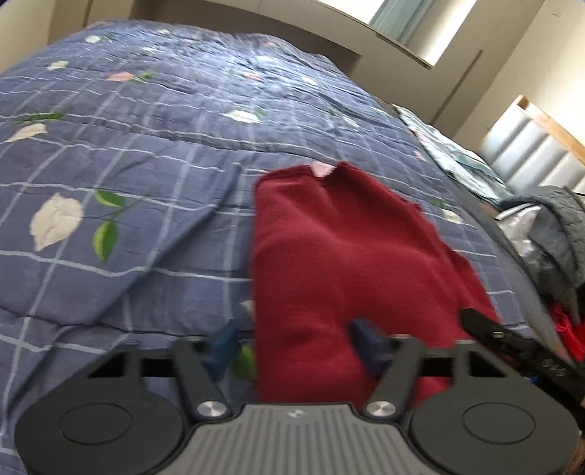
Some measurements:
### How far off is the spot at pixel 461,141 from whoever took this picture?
1800 millimeters, roughly.

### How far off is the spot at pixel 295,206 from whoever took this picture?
201 millimeters, roughly.

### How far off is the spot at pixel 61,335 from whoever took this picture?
112 millimeters, roughly.

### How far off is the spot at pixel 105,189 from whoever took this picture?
188 millimeters, roughly.

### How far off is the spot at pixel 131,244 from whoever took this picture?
169 millimeters, roughly.

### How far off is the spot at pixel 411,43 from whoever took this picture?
1681 millimeters, roughly.

